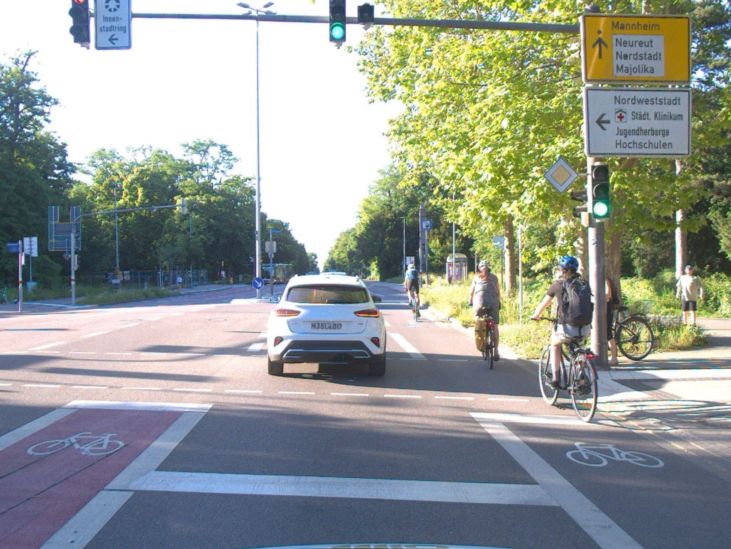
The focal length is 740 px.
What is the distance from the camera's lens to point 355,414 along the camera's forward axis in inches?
328

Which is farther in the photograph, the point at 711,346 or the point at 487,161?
the point at 711,346

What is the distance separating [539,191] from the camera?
12780 millimetres

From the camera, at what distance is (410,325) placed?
2122 cm

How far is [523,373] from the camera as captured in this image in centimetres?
1200

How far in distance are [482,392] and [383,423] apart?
266 centimetres

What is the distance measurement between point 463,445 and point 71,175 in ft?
225

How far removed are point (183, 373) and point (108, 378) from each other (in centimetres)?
113

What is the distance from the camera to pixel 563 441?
7098mm

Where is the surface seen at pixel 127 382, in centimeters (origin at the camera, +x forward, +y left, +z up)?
(1039, 337, -146)

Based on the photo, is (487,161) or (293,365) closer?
(293,365)

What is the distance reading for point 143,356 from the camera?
13.6 metres

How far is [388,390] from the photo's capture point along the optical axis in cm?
1018

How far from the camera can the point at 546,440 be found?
703cm

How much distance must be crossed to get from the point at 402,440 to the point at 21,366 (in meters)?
7.77

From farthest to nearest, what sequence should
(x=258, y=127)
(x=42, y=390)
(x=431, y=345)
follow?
(x=258, y=127), (x=431, y=345), (x=42, y=390)

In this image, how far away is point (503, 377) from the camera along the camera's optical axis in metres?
11.3

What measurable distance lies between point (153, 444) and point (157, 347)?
8713 mm

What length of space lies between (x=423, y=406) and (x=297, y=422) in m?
1.73

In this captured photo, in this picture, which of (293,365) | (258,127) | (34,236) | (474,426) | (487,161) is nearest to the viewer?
(474,426)

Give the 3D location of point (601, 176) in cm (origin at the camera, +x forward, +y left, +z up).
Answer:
(1375, -438, 173)

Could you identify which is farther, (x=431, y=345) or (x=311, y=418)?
(x=431, y=345)

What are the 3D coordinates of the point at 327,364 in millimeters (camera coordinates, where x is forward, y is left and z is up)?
(10460, 542, -1214)
